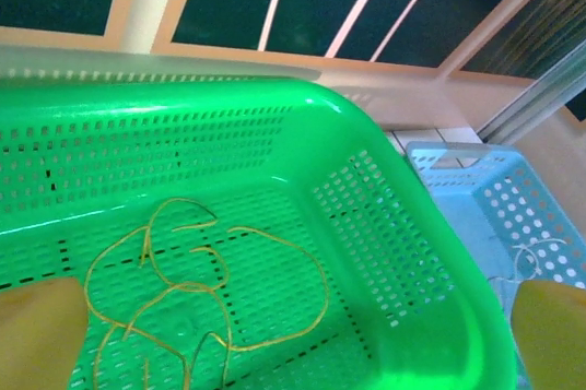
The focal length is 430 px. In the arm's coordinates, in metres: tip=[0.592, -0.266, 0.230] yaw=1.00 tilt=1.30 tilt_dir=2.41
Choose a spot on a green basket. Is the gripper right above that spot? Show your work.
Green basket: at (383, 208)
Going straight down, the gripper lands: below the image
Error right in the image ≈ 0.158 m
Error up in the image ≈ 0.174 m
Image right, in the arm's axes = (cos(yaw), sin(yaw)) = (cos(1.00), sin(1.00)) = (0.540, 0.841)
Image up, in the arm's axes = (-sin(yaw), cos(yaw)) = (-0.841, 0.540)
Move = error right × image right + error up × image up = 0.158 × (0.540, 0.841) + 0.174 × (-0.841, 0.540) = (-0.061, 0.227) m
Goal = tip + move = (0.592, -0.266) + (-0.061, 0.227) = (0.531, -0.039) m
Distance to move = √((-0.061)² + 0.227²) = 0.235 m
Lined up (within 0.02 m)? 0.235 ≥ 0.02, so no
